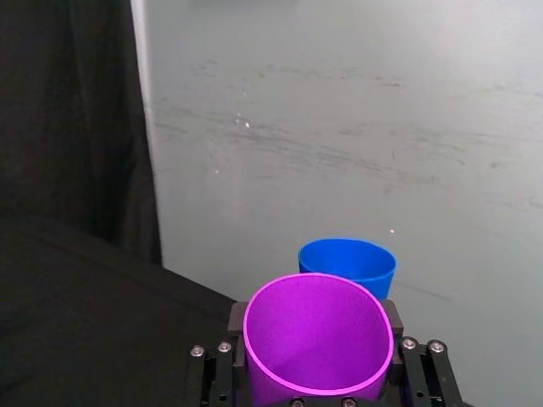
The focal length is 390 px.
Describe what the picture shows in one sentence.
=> A black gripper holds a purple cup in front of a blue cup, with a scuffed grey surface behind them and black fabric on the left.
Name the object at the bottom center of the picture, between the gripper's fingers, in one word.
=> Cup
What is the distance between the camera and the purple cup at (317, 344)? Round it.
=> Around 17 centimeters
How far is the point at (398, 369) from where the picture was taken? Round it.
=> Around 14 centimeters
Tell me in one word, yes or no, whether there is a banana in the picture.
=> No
